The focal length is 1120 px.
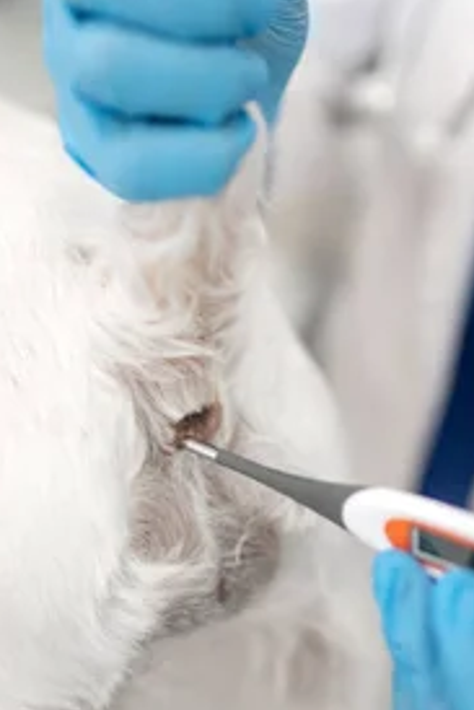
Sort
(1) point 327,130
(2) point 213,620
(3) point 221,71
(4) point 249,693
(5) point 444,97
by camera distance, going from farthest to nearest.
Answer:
(1) point 327,130 → (5) point 444,97 → (4) point 249,693 → (2) point 213,620 → (3) point 221,71

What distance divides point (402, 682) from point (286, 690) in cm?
19

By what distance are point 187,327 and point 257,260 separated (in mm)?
44

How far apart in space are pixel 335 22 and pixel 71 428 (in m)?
0.61

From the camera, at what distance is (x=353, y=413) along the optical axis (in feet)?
3.24

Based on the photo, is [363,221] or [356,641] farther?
[363,221]

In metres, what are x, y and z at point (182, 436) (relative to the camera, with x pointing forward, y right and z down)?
(0.47, -0.02, 0.03)

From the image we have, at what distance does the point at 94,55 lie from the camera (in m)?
0.40

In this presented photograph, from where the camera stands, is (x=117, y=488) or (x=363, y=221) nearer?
(x=117, y=488)

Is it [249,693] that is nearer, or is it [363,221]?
[249,693]

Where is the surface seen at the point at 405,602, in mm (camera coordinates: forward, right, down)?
(424, 63, 93)

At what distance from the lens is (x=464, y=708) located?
16.2 inches

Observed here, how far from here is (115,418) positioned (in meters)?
0.44

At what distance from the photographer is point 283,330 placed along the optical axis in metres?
0.52

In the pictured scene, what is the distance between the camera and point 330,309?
111 cm

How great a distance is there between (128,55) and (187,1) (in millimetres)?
30

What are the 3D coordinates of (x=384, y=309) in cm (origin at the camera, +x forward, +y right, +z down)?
(96, 13, -4)

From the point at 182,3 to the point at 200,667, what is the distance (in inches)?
15.8

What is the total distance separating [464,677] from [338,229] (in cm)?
75

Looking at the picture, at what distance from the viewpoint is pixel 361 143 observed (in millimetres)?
1065

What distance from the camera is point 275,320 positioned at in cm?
51

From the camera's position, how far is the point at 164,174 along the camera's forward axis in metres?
0.40

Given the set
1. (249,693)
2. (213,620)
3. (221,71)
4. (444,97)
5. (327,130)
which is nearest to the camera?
(221,71)
